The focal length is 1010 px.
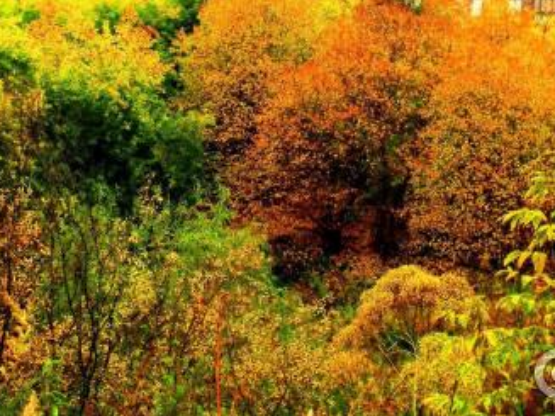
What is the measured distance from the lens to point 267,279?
1655 centimetres

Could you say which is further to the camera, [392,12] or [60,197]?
[392,12]

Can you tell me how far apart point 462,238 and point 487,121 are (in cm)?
210

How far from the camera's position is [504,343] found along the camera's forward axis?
5331 mm

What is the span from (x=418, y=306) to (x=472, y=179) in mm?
7322

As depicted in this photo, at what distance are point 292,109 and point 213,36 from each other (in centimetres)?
381

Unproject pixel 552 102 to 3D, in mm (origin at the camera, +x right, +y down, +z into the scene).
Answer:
(4882, -1869, 17996)

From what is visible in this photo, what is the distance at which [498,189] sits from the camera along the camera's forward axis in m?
17.4

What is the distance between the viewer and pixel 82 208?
13190 mm

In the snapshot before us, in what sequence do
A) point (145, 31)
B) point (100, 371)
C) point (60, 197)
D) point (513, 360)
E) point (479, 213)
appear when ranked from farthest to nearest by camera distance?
1. point (145, 31)
2. point (479, 213)
3. point (60, 197)
4. point (100, 371)
5. point (513, 360)

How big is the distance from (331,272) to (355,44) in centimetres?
440

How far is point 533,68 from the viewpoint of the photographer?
19824mm

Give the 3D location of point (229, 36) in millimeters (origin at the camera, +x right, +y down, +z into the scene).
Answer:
(-1046, -3773, 22313)

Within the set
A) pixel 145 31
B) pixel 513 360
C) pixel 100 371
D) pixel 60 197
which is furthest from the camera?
pixel 145 31

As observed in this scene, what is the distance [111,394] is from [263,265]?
33.5ft

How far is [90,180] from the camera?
17315 millimetres

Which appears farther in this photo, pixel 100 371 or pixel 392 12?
pixel 392 12

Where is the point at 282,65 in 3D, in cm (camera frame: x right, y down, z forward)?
(11, -306, 2177)

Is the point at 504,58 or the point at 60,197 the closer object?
the point at 60,197

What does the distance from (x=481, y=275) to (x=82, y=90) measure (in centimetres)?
780

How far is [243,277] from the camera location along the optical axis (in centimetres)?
1435

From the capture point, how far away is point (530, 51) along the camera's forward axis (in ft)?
69.7

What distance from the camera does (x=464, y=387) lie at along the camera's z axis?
6.92 metres
